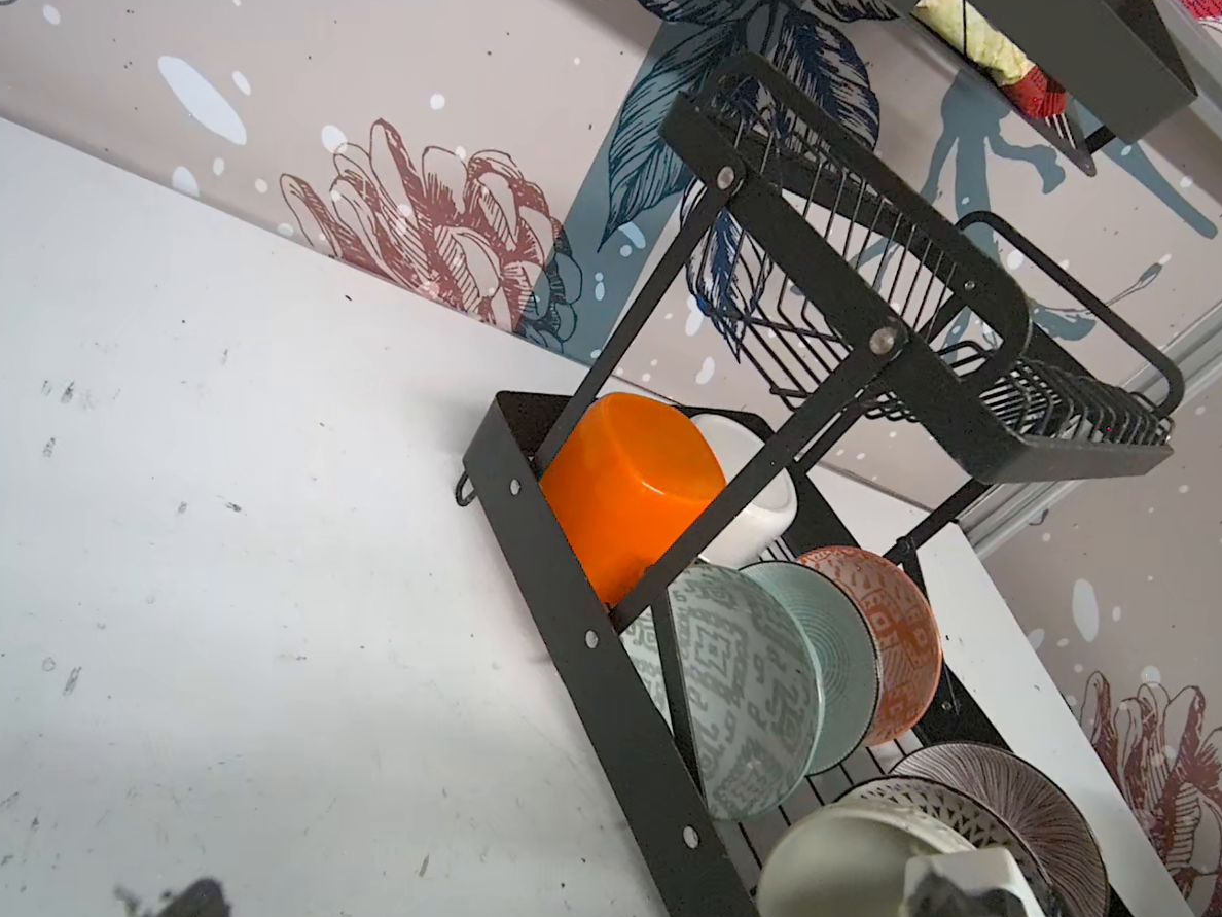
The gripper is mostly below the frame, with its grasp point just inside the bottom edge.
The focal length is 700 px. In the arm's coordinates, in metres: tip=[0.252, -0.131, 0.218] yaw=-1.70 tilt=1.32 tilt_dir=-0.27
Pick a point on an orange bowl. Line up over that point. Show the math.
Orange bowl: pixel (627, 486)
Where the gripper would land: below the image
Gap right in the image ≈ 0.105 m
Gap up in the image ≈ 0.251 m
Image right, in the arm's axes = (cos(yaw), sin(yaw)) = (cos(-1.70), sin(-1.70)) = (-0.129, -0.992)
Image up, in the arm's axes = (-sin(yaw), cos(yaw)) = (0.992, -0.129)
Move = gap right × image right + gap up × image up = 0.105 × (-0.129, -0.992) + 0.251 × (0.992, -0.129) = (0.235, -0.137) m
Goal = tip + move = (0.252, -0.131) + (0.235, -0.137) = (0.487, -0.268) m
Length of the move = √(0.235² + (-0.137)²) = 0.272 m
Lined up before the move (within 0.02 m)? 0.272 ≥ 0.02, so no
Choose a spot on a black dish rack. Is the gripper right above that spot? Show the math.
Black dish rack: pixel (607, 678)
Where the gripper would land: below the image
Gap right in the image ≈ 0.121 m
Gap up in the image ≈ 0.174 m
Image right, in the arm's axes = (cos(yaw), sin(yaw)) = (cos(-1.70), sin(-1.70)) = (-0.129, -0.992)
Image up, in the arm's axes = (-sin(yaw), cos(yaw)) = (0.992, -0.129)
Move = gap right × image right + gap up × image up = 0.121 × (-0.129, -0.992) + 0.174 × (0.992, -0.129) = (0.157, -0.142) m
Goal = tip + move = (0.252, -0.131) + (0.157, -0.142) = (0.409, -0.273) m
Length of the move = √(0.157² + (-0.142)²) = 0.212 m
Lined up (within 0.02 m)? 0.212 ≥ 0.02, so no
